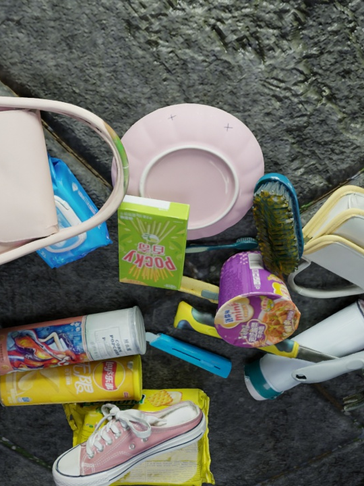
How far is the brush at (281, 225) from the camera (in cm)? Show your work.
Edges: (270, 173), (284, 278)
Actual size parallel to the image plane ≈ 13.5 cm
Size in pixels = √((284 - 270)² + (278 - 173)²) = 106 px
Focal length ≈ 620 px
Distance = focal length × actual size / size in pixels = 620 × 13.5 / 106 = 79.0 cm
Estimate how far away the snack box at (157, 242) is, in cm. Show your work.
Edges: (153, 199), (153, 287)
Actual size parallel to the image plane ≈ 11.3 cm
Size in pixels = 287 - 199 = 88 px
Distance = focal length × actual size / size in pixels = 620 × 11.3 / 88 = 79.6 cm
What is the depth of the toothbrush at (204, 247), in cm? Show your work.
Edges: (186, 246), (257, 243)
Actual size parallel to the image plane ≈ 9.8 cm
Size in pixels = √((257 - 186)² + (246 - 243)²) = 71 px
Distance = focal length × actual size / size in pixels = 620 × 9.8 / 71 = 85.6 cm
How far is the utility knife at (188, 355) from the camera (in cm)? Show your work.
Edges: (145, 334), (231, 370)
Actual size parallel to the image plane ≈ 14.5 cm
Size in pixels = √((231 - 145)² + (370 - 334)²) = 93 px
Distance = focal length × actual size / size in pixels = 620 × 14.5 / 93 = 96.7 cm
